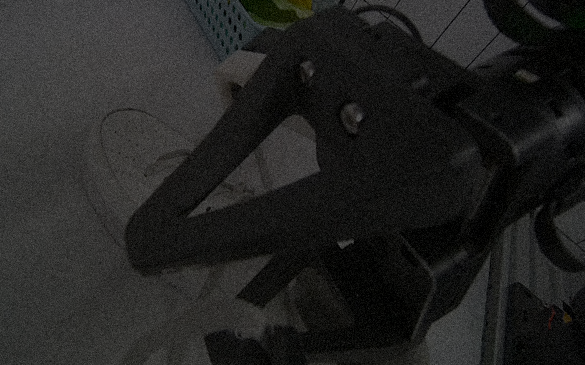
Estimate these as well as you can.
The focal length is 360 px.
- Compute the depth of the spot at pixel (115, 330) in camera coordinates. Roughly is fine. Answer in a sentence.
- Seen from the camera, the spot at pixel (115, 330) lies at a depth of 231 mm.
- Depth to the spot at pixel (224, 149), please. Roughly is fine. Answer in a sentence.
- The spot at pixel (224, 149) lies at roughly 100 mm from the camera.
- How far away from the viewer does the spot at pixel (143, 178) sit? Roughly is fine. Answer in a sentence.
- From the viewpoint of this photo, the spot at pixel (143, 178) is 229 mm away.
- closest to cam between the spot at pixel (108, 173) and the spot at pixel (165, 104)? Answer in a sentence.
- Depth-wise, of the spot at pixel (108, 173) and the spot at pixel (165, 104), the nearer is the spot at pixel (108, 173).
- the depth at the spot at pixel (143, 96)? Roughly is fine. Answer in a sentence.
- The photo places the spot at pixel (143, 96) at a depth of 348 mm.
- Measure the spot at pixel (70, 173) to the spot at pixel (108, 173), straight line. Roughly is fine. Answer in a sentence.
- A string stretched from the spot at pixel (70, 173) to the spot at pixel (108, 173) would measure 63 mm.
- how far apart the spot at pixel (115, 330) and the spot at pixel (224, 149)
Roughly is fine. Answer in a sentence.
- A string stretched from the spot at pixel (115, 330) to the spot at pixel (224, 149) would measure 192 mm.
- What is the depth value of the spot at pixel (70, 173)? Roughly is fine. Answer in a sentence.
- Seen from the camera, the spot at pixel (70, 173) lies at a depth of 268 mm.
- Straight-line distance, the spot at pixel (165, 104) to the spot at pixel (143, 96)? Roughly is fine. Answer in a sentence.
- A string stretched from the spot at pixel (165, 104) to the spot at pixel (143, 96) would measure 23 mm.
